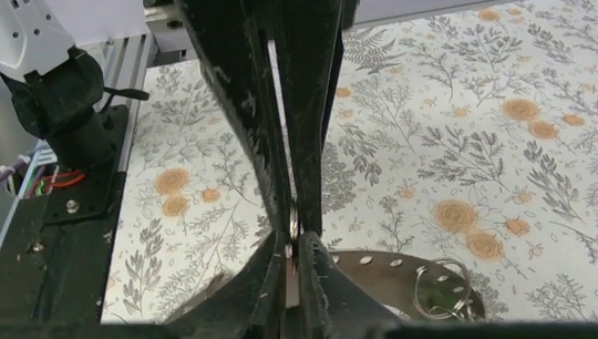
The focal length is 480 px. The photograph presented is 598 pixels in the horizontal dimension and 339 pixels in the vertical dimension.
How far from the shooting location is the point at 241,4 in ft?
0.397

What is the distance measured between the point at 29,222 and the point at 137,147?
14.7cm

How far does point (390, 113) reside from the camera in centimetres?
57.5

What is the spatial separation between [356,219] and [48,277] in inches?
11.96

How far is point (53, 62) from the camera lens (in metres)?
0.463

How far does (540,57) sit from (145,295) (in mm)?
553

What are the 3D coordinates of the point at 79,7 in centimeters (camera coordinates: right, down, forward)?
(-35.0, -25.8, 76.1)

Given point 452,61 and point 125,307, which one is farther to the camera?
point 452,61

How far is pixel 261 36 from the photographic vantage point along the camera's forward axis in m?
0.129

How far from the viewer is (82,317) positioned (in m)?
0.423

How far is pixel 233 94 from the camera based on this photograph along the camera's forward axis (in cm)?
13.3

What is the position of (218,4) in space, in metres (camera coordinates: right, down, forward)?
(-0.020, -0.041, 0.121)

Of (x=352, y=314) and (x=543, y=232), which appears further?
(x=543, y=232)

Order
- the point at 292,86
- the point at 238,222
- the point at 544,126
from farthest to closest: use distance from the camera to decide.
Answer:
the point at 544,126 → the point at 238,222 → the point at 292,86

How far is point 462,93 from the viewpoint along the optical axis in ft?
1.921

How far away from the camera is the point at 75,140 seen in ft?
1.737

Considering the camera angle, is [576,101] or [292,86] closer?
[292,86]

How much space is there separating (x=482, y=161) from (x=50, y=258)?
45.1 centimetres

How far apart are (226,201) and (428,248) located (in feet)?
0.689

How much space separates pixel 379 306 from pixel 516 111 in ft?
1.727

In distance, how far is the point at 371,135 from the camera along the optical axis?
21.67 inches

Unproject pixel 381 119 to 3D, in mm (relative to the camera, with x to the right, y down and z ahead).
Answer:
(97, -59, 570)

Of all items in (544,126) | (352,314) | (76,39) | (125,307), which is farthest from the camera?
(76,39)
